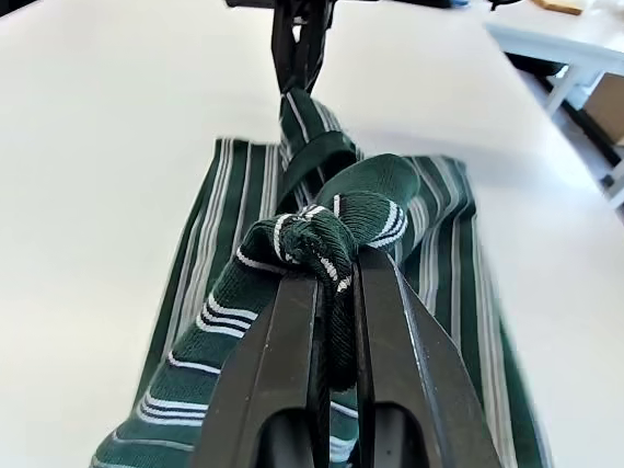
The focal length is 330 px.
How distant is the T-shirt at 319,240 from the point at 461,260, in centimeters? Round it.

19 centimeters

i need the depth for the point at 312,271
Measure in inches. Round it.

3 inches

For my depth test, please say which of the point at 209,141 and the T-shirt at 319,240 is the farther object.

the point at 209,141

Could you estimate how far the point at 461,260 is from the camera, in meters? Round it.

0.24 meters

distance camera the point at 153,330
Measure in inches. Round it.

8 inches

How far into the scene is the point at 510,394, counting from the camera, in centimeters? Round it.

18 centimeters

